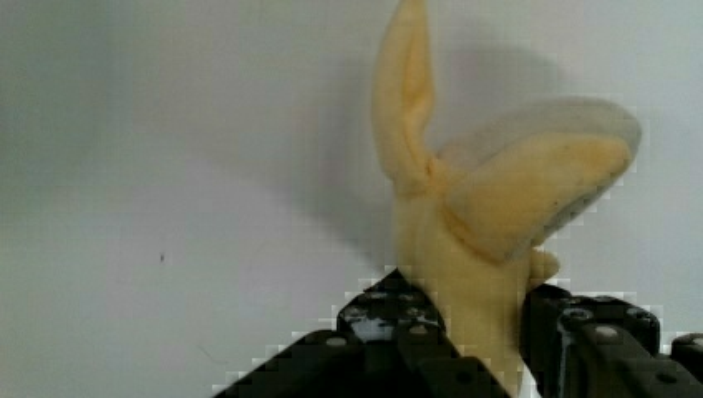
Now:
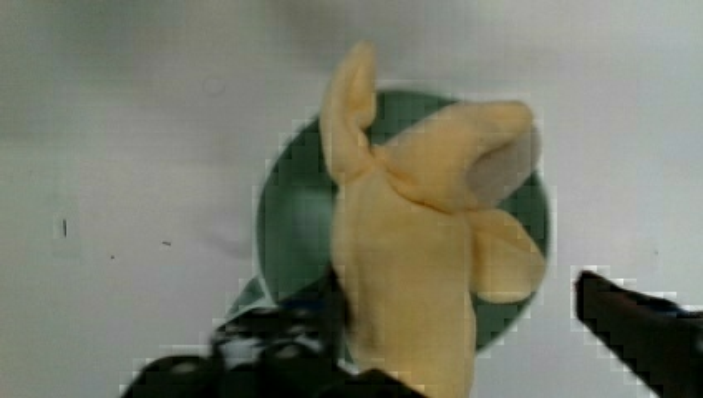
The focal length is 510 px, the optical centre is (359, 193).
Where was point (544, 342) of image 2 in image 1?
out of view
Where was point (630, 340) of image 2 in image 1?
on the gripper
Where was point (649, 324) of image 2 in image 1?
on the gripper
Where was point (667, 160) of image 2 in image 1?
out of view
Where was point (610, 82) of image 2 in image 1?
out of view
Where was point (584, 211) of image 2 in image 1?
out of view
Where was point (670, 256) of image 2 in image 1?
out of view
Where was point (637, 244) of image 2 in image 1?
out of view
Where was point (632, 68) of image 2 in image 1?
out of view
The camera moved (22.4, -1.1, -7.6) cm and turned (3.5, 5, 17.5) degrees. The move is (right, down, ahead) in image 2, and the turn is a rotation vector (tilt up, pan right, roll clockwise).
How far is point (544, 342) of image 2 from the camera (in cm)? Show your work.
Same point in image 1: out of view, so can't triangulate
Depth by eye ≈ 27.2 cm
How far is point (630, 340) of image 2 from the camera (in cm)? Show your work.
Same point in image 1: it moves with the camera, so can't triangulate
Depth by eye ≈ 13.8 cm
